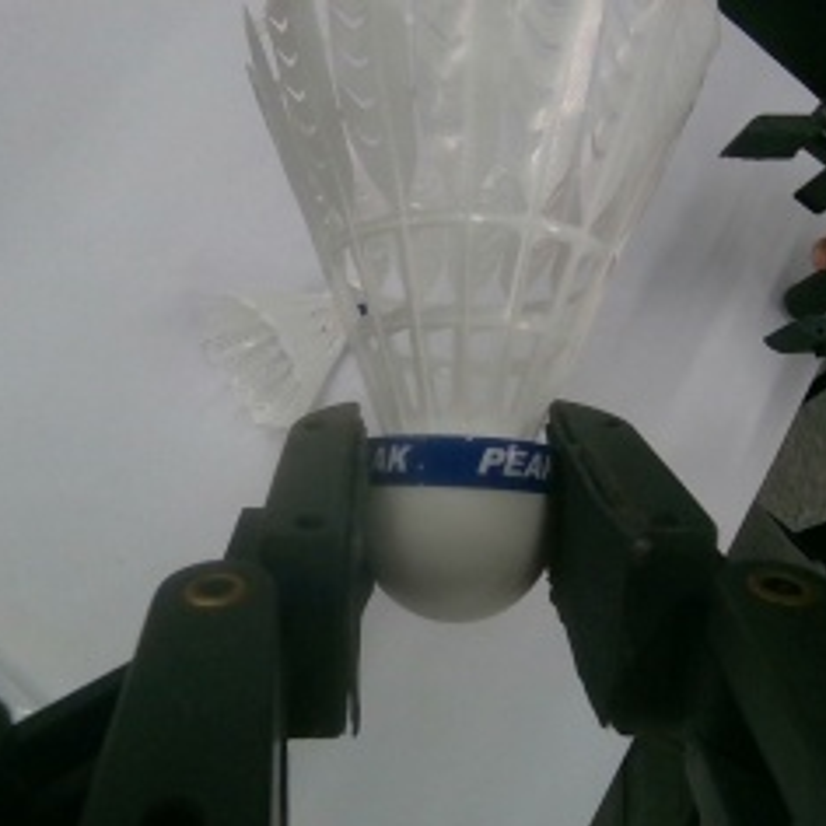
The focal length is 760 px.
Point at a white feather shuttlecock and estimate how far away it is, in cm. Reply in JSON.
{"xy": [274, 337], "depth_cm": 35.8}
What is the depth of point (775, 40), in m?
0.540
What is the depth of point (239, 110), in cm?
37.8
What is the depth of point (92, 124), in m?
0.354
